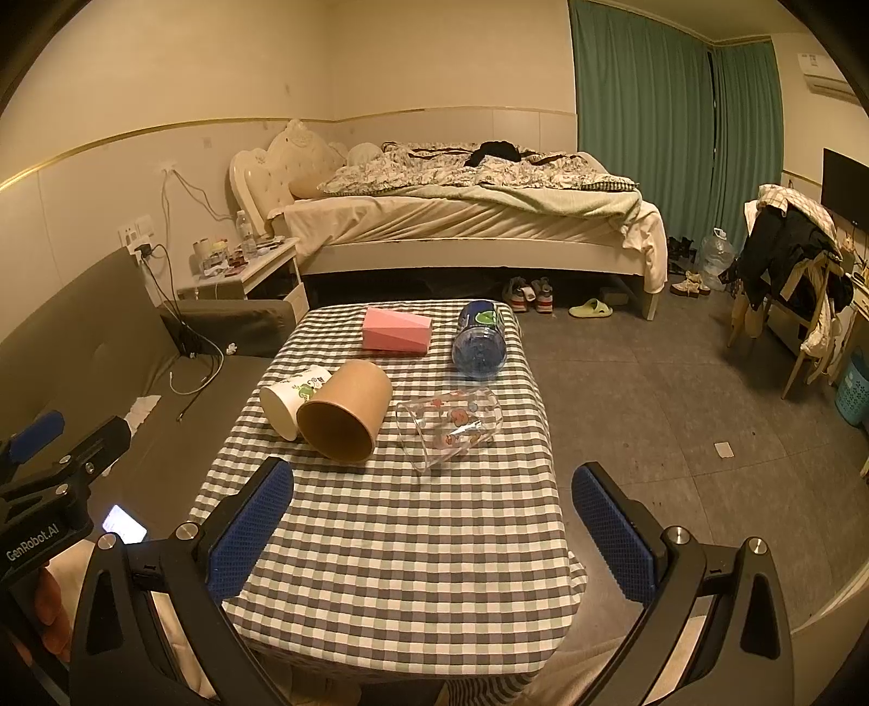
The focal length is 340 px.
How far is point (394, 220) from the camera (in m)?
1.413
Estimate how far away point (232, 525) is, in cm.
6.8
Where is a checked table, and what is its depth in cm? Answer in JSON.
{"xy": [402, 543], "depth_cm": 27.1}
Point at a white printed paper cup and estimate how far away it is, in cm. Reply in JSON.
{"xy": [288, 401], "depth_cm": 34.1}
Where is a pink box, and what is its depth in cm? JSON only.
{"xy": [397, 331], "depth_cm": 47.7}
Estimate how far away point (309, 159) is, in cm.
182.2
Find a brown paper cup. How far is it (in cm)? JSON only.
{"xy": [346, 410], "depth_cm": 30.3}
